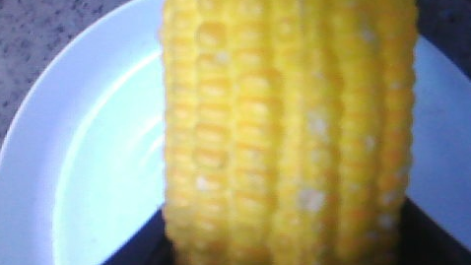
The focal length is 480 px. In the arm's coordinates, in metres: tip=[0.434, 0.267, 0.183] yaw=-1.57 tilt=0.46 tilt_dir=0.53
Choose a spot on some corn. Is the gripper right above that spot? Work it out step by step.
Corn: pixel (290, 33)
Where the gripper would land: (289, 225)
Offset right in the picture: about 0.010 m
Offset up in the picture: about 0.040 m
Picture right, in the arm's axes = (cos(yaw), sin(yaw)) = (cos(-1.57), sin(-1.57)) = (0.001, -1.000)
Picture up, in the arm's axes = (-sin(yaw), cos(yaw)) = (1.000, 0.001)
Move = offset right * picture right + offset up * picture up = 0.010 * (0.001, -1.000) + 0.040 * (1.000, 0.001) = (0.040, -0.010) m
Target = tip + move = (0.434, 0.267) + (0.040, -0.010) = (0.474, 0.257) m
Distance to move = sqrt(0.040^2 + (-0.010)^2) = 0.041 m
Lined up (within 0.02 m)? 0.041 >= 0.02, so no
